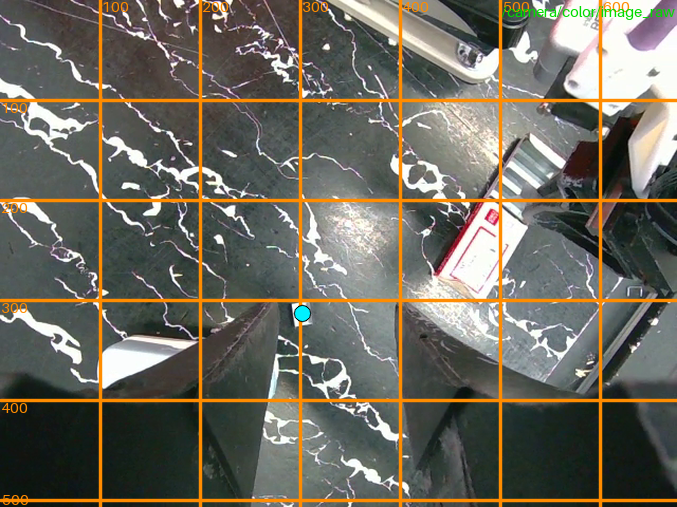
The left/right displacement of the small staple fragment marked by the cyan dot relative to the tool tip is 2.5cm left.
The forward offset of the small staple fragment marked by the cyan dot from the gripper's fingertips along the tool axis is 7.7cm.
